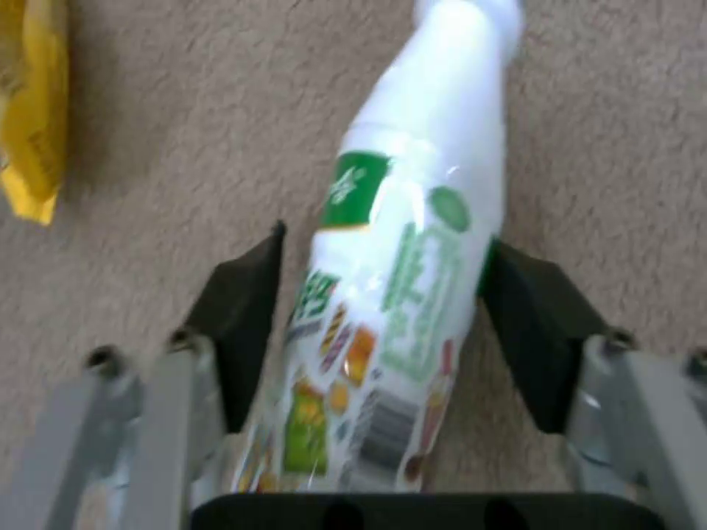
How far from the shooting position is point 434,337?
9.7 centimetres

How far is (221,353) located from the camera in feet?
0.262

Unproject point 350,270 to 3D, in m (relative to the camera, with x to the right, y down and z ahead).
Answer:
(0.000, 0.000, 0.096)

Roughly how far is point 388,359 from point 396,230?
2.5 centimetres

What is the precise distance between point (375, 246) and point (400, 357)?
0.023 meters

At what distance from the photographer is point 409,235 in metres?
0.094

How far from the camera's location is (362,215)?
97 mm

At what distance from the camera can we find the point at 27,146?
11.3 cm

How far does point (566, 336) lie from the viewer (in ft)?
0.258

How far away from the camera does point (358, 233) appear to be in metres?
0.097

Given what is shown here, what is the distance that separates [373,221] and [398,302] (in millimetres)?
17

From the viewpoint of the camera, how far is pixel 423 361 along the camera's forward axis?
0.315 ft

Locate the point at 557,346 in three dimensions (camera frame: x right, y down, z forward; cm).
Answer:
(4.6, 1.3, 8.0)

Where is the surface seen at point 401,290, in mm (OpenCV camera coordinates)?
(13, 4, 94)

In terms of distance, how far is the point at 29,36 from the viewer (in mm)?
110
